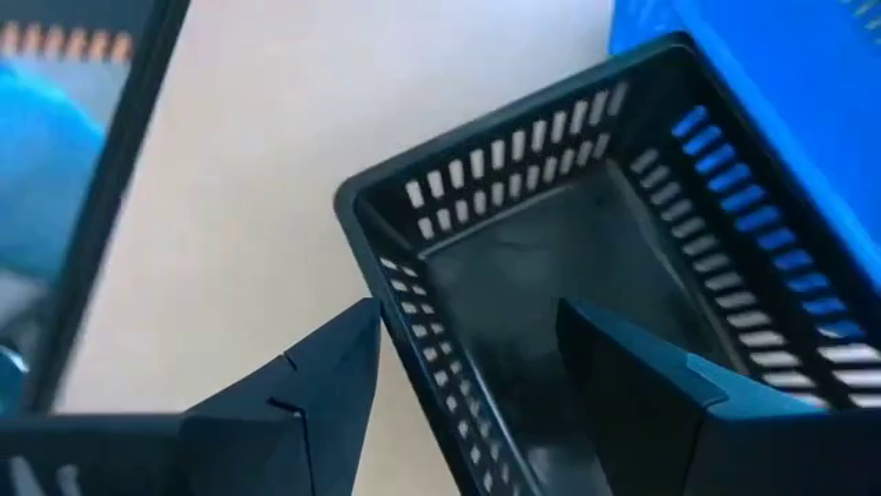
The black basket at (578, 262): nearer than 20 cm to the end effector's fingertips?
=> Yes.
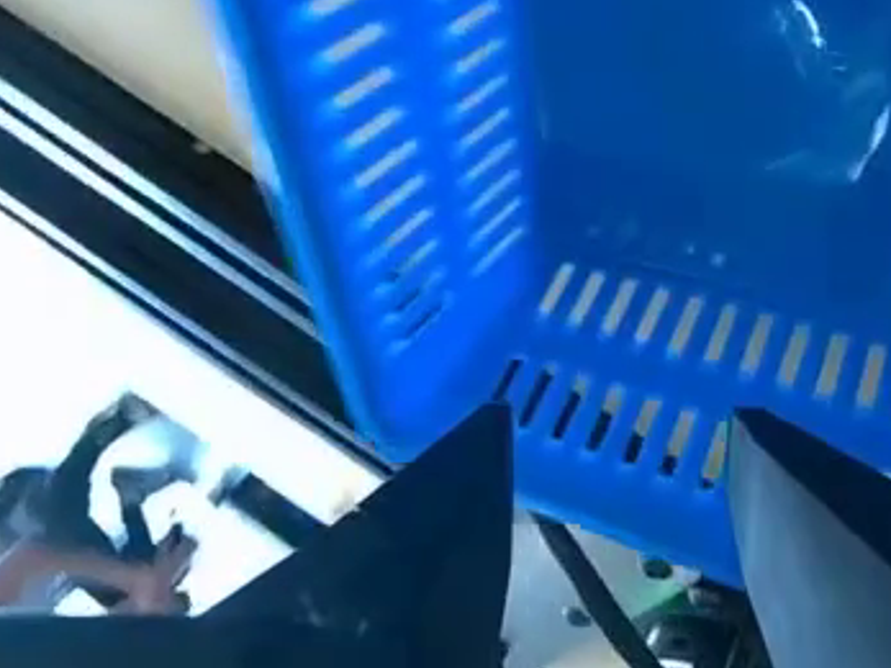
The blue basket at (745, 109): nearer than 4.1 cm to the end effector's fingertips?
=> No.
